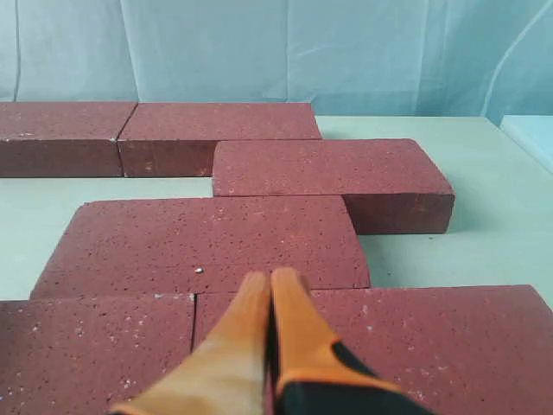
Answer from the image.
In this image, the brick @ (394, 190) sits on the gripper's right.
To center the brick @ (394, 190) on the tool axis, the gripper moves 0.117 meters right and 0.071 meters down.
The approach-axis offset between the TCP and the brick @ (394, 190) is 0.277 meters.
